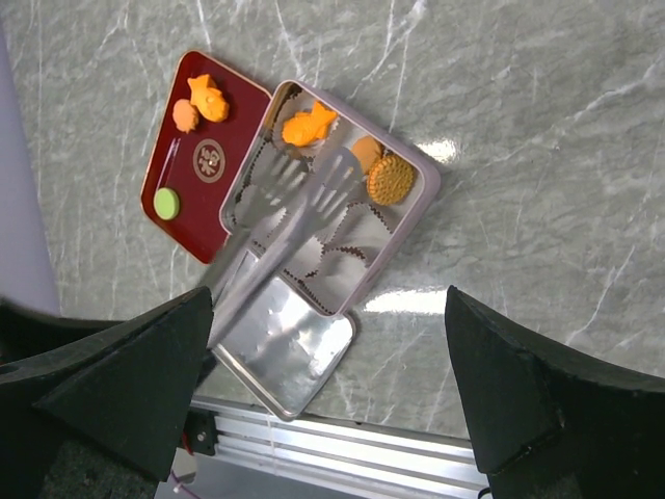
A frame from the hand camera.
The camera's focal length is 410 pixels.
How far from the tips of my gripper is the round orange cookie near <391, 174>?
Something like 0.255 metres.
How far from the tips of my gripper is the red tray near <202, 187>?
Something like 0.445 metres.
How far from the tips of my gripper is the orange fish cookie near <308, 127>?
Something like 0.320 metres.
